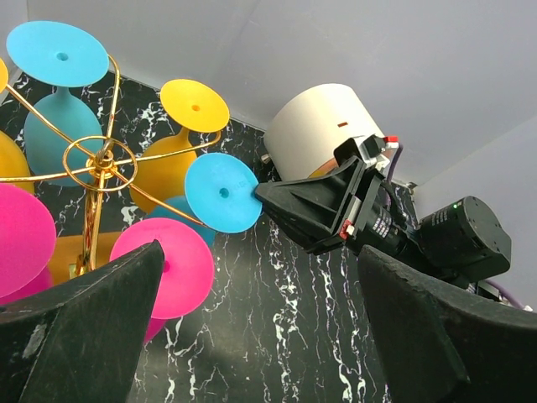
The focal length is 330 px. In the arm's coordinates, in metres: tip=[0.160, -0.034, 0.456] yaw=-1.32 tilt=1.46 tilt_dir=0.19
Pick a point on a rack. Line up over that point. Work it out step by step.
Rack: pixel (100, 159)
Where the gripper would land: (183, 304)
Error right in the picture ≈ -0.080 m
Error up in the picture ≈ 0.109 m
Picture right, in the arm's axes = (cos(yaw), sin(yaw)) = (cos(-1.32), sin(-1.32)) = (0.248, -0.969)
Picture up, in the arm's axes = (-sin(yaw), cos(yaw)) = (0.969, 0.248)
Move = error right × picture right + error up × picture up = -0.080 × (0.248, -0.969) + 0.109 × (0.969, 0.248) = (0.086, 0.105) m
Goal = tip + move = (0.160, -0.034) + (0.086, 0.105) = (0.246, 0.071) m
Distance to move = √(0.086² + 0.105²) = 0.136 m
Already lined up (within 0.02 m)? 0.136 ≥ 0.02, so no
